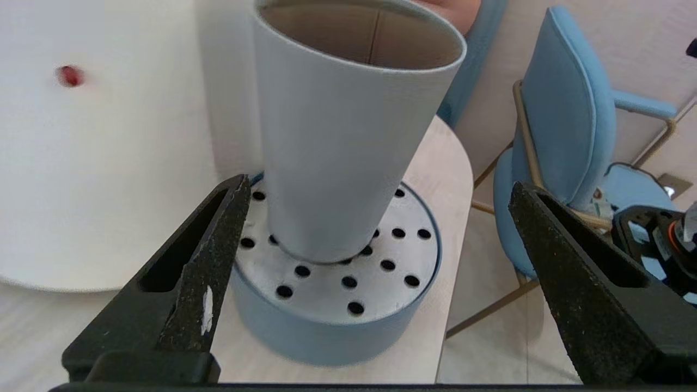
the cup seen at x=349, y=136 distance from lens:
12 centimetres
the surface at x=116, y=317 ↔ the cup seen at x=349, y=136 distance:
8 centimetres
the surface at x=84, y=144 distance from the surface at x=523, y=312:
127 centimetres
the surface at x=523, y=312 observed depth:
115 centimetres
